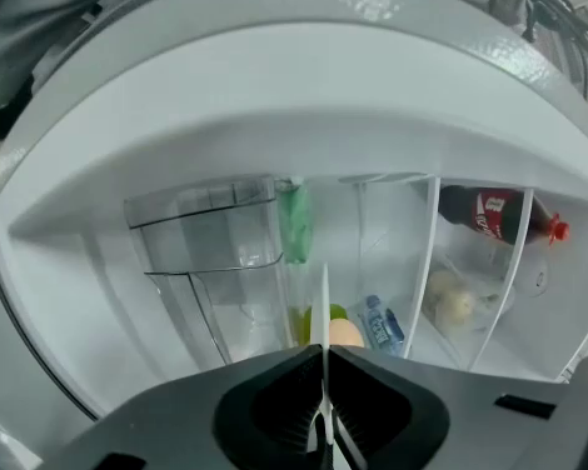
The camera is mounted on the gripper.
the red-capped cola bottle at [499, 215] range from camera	21.5 centimeters
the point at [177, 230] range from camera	15.2 centimeters
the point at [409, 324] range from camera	21.8 centimeters
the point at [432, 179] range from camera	16.4 centimeters
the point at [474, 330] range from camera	31.7 centimeters
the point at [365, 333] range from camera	43.3 centimeters
